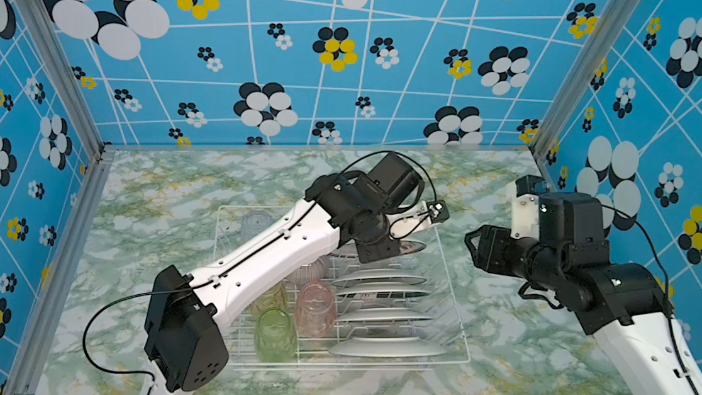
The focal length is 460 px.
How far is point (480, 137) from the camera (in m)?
1.24
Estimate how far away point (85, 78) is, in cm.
110.1
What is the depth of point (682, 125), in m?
0.82
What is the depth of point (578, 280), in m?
0.51
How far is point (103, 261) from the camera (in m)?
1.02
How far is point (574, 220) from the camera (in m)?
0.53
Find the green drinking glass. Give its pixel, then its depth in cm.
(273, 344), 79.5 cm
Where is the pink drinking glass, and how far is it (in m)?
(310, 313), 0.822 m
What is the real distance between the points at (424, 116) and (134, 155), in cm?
76.5
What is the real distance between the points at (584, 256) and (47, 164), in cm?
104.0
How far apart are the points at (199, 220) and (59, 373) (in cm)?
41.1
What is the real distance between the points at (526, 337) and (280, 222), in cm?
64.0
